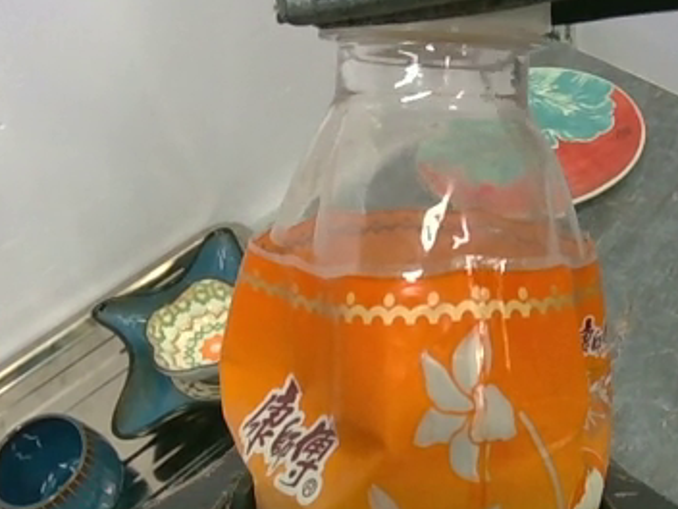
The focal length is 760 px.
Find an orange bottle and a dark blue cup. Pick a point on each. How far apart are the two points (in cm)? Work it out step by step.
Orange bottle: at (415, 367), depth ≈ 8.7 cm
Dark blue cup: at (56, 473), depth ≈ 56.3 cm
Difference across the image ≈ 29.6 cm
Depth difference = 56.3 - 8.7 = 47.6 cm
Distance = √(difference across the image² + depth difference²) = √(29.6² + 47.6²) = 56.1 cm
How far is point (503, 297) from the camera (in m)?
0.091
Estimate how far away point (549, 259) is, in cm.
9.7
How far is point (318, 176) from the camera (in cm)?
10.3
